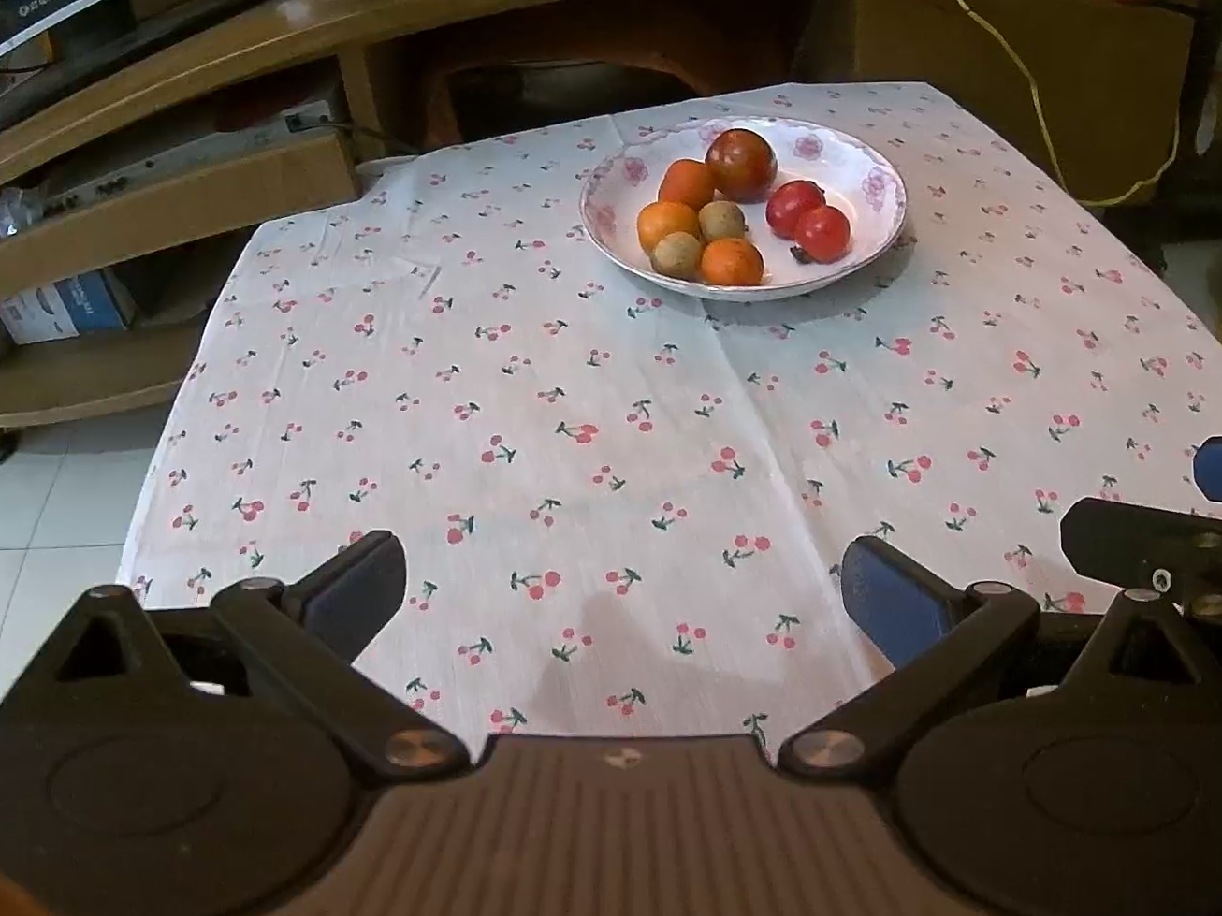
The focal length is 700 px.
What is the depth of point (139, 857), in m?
0.035
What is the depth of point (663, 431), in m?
0.301
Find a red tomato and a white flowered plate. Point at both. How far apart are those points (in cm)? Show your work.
Red tomato: pixel (791, 200), depth ~ 36.2 cm
White flowered plate: pixel (858, 179), depth ~ 38.9 cm
Gap across the image ~ 5.5 cm
Depth gap = 38.9 - 36.2 = 2.7 cm
Distance = sqrt(gap across the image**2 + depth gap**2) = sqrt(5.5**2 + 2.7**2) = 6.1 cm
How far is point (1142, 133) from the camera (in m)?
0.575
